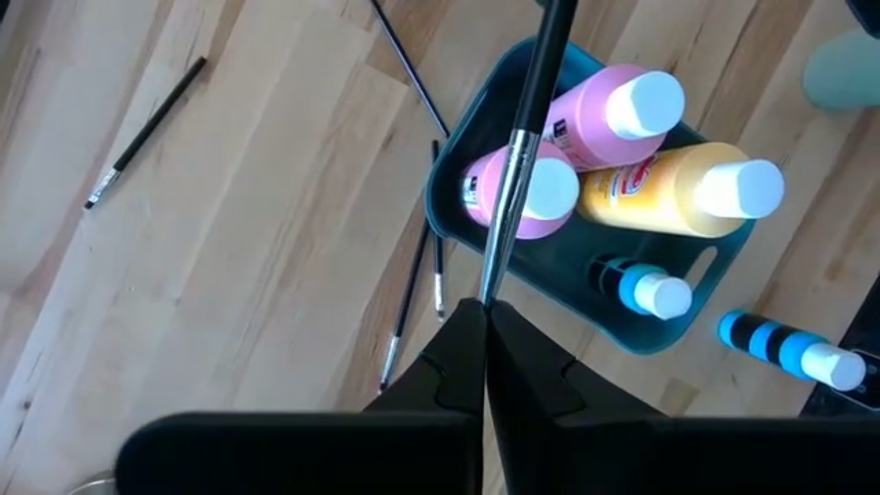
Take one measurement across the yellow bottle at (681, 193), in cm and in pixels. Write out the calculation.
Physical size ≈ 4.7 cm
Opposite edges: (678, 234), (686, 146)
Size in the image = sqrt((686 - 678)^2 + (234 - 146)^2) = 88 px
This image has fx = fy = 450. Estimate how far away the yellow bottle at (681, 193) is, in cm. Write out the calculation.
Depth = focal length * physical size / size in the image = 450 * 4.7 / 88 = 24.0 cm
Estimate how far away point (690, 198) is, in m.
0.225
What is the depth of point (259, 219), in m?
0.343
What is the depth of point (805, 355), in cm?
31.2
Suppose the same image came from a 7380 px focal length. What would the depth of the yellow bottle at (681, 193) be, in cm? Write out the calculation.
Depth = focal length * physical size / size in the image = 7380 * 4.7 / 88 = 394.2 cm
